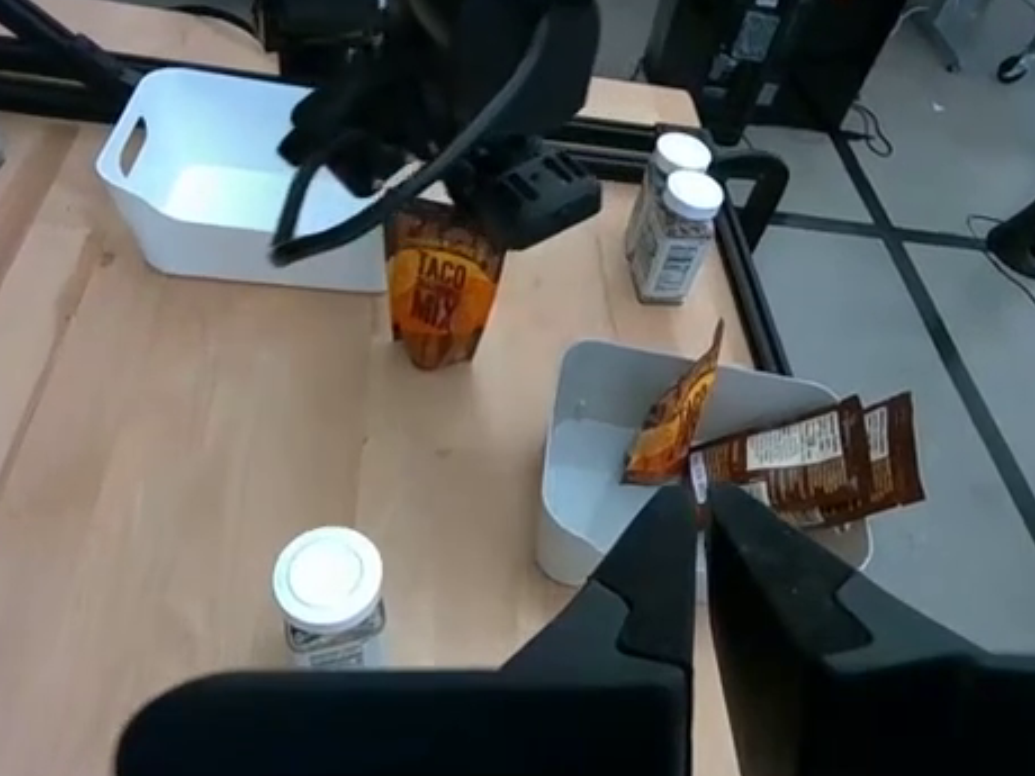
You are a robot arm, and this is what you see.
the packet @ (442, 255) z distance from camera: 0.45 metres
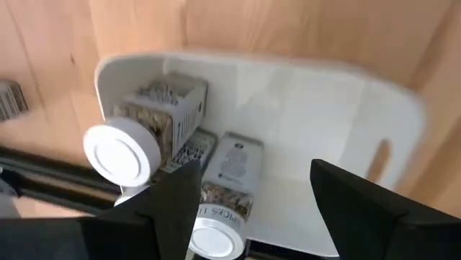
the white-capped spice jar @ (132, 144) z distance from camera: 0.13 metres
